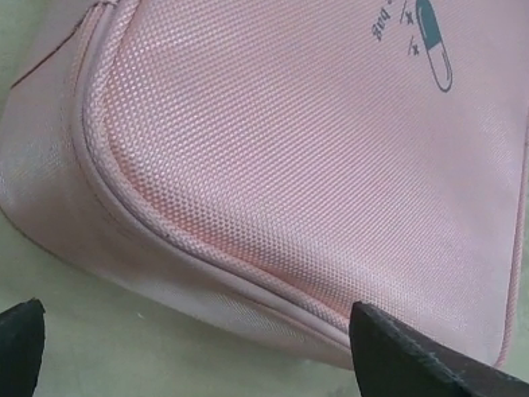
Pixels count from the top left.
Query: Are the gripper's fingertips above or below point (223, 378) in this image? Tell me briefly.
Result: In the image, the gripper's fingertips are above point (223, 378).
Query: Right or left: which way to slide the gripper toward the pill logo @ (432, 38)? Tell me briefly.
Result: Horizontally, the pill logo @ (432, 38) is offset from the gripper to the right.
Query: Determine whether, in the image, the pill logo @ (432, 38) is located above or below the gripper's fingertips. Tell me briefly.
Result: The pill logo @ (432, 38) appears above the gripper's fingertips in the image.
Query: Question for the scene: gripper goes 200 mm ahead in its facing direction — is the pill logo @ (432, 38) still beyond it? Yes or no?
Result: No.
